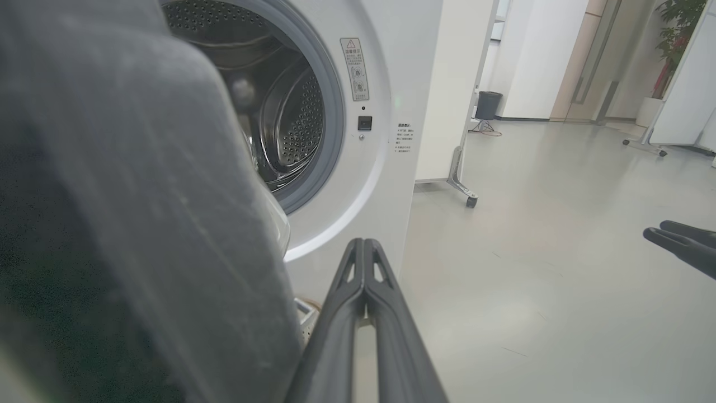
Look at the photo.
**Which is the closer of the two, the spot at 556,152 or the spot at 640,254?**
The spot at 640,254

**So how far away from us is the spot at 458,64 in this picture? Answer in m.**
1.08 metres

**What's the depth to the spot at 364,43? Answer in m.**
0.37 metres

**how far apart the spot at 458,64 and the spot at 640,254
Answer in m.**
1.02 metres

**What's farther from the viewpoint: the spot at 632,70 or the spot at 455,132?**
The spot at 632,70

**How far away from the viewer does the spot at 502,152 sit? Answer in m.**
2.12 metres

